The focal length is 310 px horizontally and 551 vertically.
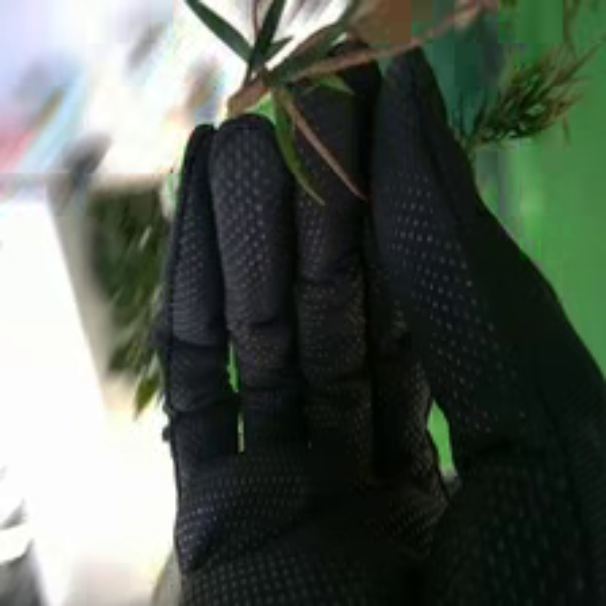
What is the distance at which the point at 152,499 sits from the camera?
10.917ft

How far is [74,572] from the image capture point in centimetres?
341.0

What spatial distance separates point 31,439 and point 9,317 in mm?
765

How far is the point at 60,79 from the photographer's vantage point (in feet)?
0.615

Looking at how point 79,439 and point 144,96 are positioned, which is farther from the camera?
point 79,439

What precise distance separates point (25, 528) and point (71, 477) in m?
0.652

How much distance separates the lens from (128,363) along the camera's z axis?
3.186 meters

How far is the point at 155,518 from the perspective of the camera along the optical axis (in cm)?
334.5

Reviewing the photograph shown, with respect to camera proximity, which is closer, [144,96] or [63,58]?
[63,58]

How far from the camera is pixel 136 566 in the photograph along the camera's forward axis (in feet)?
11.127

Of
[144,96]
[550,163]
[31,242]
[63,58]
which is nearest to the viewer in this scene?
[63,58]

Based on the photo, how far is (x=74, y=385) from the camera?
3.192 meters

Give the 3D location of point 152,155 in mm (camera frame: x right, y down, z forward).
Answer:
(-173, -92, 343)

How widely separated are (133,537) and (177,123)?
3.876 meters

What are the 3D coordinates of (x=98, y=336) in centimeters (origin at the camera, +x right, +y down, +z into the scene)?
(-215.1, 20.9, 315.0)

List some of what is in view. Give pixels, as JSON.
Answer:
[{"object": "leafy stem", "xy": [282, 106]}]

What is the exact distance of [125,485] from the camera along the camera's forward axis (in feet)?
10.898

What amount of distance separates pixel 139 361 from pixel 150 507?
935 millimetres
